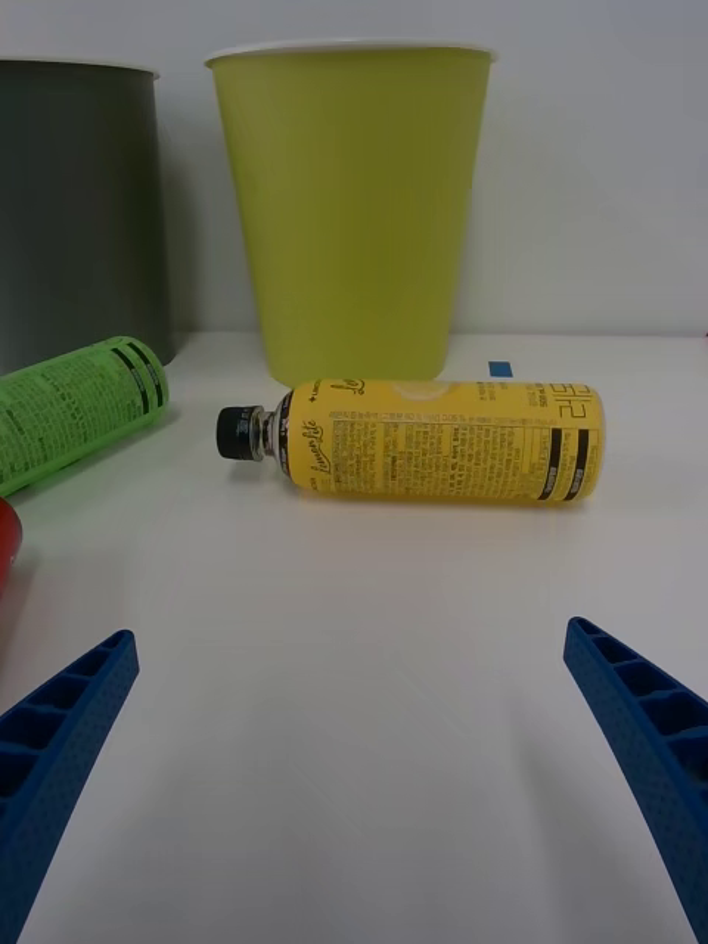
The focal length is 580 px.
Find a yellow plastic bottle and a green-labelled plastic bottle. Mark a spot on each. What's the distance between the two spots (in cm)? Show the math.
Yellow plastic bottle: pixel (435, 438), depth ~ 29.5 cm
Green-labelled plastic bottle: pixel (71, 401), depth ~ 34.6 cm
Offset in the image plane ~ 21.2 cm
Depth offset = 34.6 - 29.5 = 5.1 cm
Total distance = sqrt(offset in the image plane**2 + depth offset**2) = sqrt(21.2**2 + 5.1**2) = 21.8 cm
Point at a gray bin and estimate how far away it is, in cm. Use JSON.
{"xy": [74, 207], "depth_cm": 41.8}
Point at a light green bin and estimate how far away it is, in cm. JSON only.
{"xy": [350, 207], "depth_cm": 38.4}
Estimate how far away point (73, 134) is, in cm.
39.5
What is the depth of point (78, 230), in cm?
42.8
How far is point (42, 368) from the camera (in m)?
0.351
